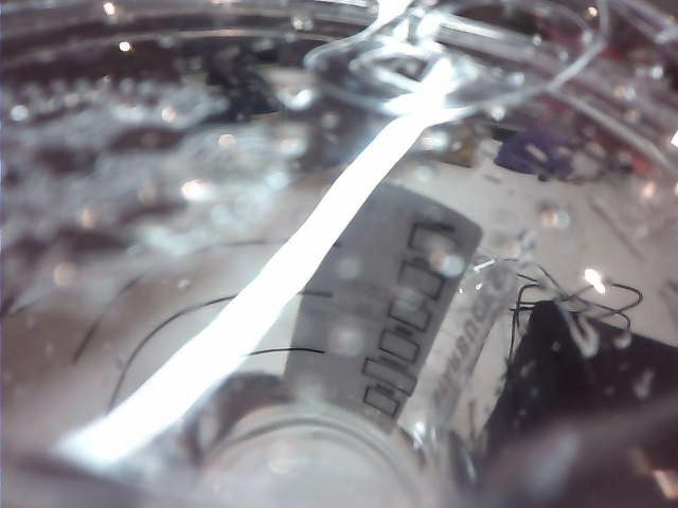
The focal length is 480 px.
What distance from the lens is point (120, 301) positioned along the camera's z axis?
1.554 feet

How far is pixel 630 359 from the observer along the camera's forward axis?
0.477 meters

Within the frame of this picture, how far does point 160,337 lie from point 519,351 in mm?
338

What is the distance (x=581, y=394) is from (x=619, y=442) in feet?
0.171

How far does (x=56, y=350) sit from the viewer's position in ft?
1.335

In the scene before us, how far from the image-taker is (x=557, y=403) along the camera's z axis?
0.411m

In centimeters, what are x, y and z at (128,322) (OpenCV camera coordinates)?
(-20.4, 6.2, 44.9)

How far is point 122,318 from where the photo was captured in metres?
0.452

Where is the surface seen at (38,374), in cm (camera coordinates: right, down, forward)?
(-24.5, 9.4, 38.3)

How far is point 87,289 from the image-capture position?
483 millimetres

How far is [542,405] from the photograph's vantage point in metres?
0.406

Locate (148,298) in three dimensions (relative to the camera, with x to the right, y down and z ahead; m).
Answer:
(-0.199, 0.044, 0.481)

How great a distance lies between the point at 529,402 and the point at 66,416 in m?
0.363

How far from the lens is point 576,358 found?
1.537 feet

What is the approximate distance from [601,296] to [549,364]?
0.175 meters

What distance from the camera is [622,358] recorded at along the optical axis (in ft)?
1.565
